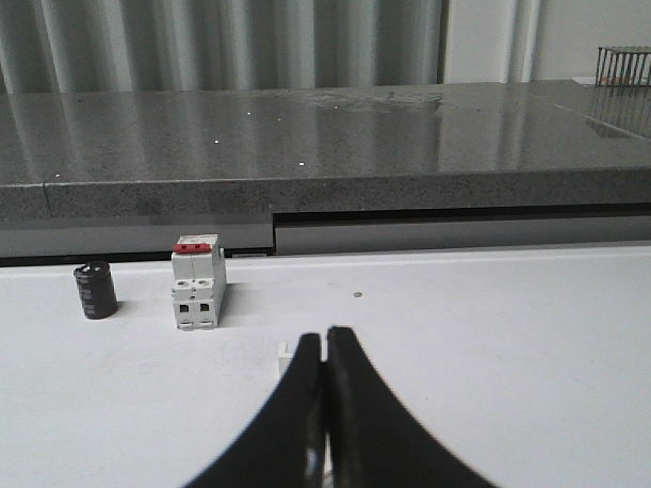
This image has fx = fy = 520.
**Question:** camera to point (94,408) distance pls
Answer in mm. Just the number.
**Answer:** 383

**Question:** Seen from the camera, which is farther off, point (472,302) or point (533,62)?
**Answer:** point (533,62)

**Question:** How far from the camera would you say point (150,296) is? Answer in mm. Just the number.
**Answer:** 525

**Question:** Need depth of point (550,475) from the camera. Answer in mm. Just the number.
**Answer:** 324

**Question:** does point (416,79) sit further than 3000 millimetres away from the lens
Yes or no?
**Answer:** no

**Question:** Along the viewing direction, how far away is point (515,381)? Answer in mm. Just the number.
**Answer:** 401

